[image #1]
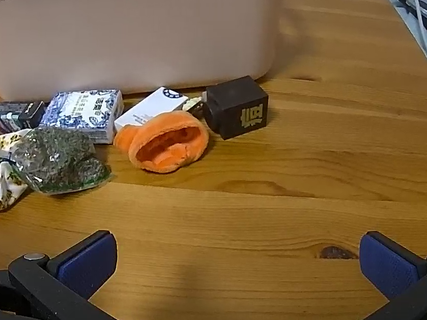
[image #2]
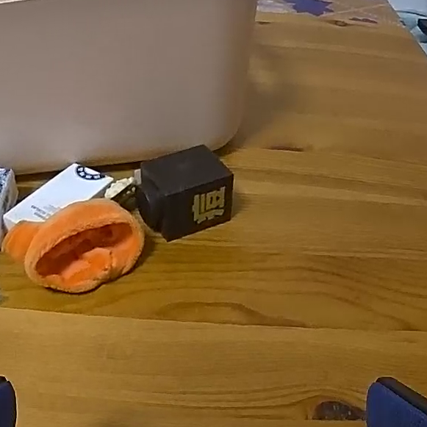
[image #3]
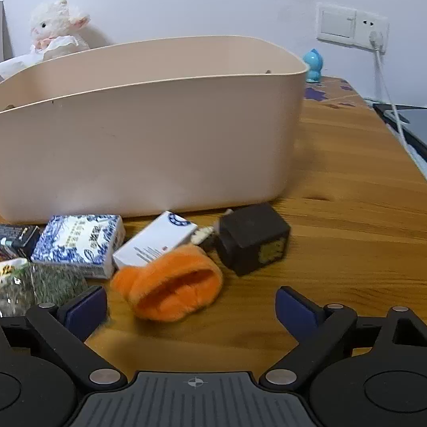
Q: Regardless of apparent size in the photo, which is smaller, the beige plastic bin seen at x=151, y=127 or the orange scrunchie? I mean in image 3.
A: The orange scrunchie
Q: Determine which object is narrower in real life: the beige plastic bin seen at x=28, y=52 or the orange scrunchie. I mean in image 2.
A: The orange scrunchie
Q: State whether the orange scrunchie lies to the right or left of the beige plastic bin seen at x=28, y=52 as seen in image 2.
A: Right
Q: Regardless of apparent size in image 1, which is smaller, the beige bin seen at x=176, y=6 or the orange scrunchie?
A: The orange scrunchie
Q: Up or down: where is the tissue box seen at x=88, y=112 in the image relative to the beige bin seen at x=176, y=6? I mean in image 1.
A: Down
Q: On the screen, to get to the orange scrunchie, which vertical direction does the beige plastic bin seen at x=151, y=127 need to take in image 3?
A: Down
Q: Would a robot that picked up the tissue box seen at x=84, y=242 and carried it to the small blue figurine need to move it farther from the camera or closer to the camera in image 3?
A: Farther
